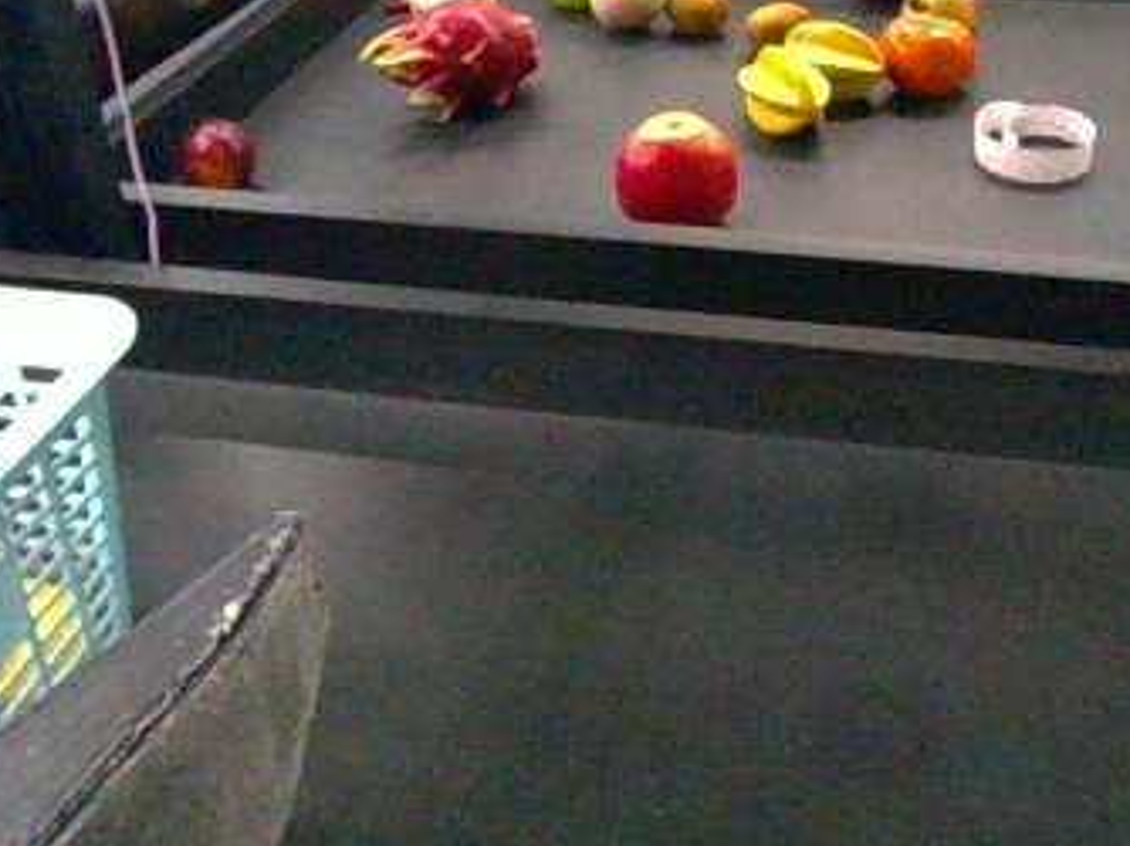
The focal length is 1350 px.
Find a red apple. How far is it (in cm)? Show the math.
Position in the image: (674, 157)
Edges: (617, 169), (735, 169)
Apparent size = 735 - 617 = 118 px
Physical size ~ 8.9 cm
Depth = focal length * physical size / apparent size = 1350 * 8.9 / 118 = 101.8 cm
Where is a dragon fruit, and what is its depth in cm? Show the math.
Position in the image: (465, 55)
Edges: (387, 74), (535, 39)
Apparent size = sqrt((535 - 387)**2 + (74 - 39)**2) = 152 px
Physical size ~ 13.7 cm
Depth = focal length * physical size / apparent size = 1350 * 13.7 / 152 = 121.7 cm
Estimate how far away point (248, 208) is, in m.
0.961
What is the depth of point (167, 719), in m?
0.078
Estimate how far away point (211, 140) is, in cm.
110.0
